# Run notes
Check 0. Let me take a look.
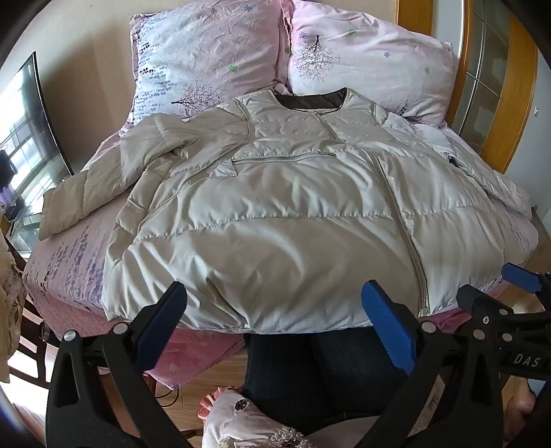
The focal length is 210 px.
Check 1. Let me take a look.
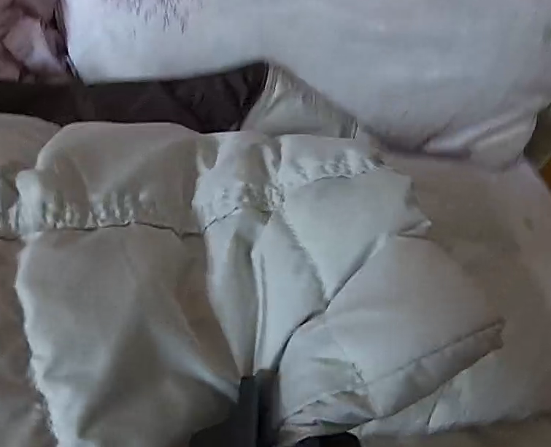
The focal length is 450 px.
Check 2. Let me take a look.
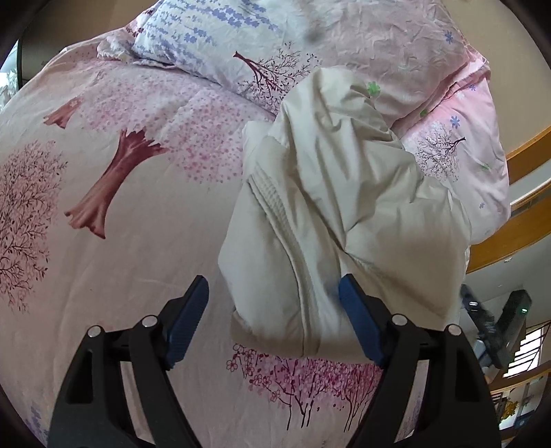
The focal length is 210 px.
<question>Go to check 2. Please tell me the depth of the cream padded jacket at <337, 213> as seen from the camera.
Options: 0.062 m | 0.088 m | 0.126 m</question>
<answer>0.126 m</answer>
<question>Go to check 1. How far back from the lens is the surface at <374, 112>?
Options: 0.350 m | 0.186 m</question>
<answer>0.350 m</answer>
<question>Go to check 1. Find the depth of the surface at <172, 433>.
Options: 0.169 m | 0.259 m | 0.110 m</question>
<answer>0.110 m</answer>
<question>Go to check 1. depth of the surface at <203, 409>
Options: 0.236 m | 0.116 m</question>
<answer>0.116 m</answer>
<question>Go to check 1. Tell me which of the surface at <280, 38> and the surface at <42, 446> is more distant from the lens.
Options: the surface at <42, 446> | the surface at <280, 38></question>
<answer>the surface at <280, 38></answer>
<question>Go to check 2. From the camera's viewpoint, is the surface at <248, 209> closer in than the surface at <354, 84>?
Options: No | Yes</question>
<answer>Yes</answer>
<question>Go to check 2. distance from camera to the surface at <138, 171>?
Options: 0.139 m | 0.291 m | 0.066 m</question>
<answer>0.139 m</answer>
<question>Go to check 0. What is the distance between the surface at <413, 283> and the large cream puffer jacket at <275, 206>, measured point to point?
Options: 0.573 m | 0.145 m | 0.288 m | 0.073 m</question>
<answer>0.145 m</answer>
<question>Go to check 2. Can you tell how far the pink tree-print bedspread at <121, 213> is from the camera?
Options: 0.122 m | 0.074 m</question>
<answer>0.122 m</answer>
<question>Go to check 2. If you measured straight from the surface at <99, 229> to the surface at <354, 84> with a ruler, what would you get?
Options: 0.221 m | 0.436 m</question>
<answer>0.221 m</answer>
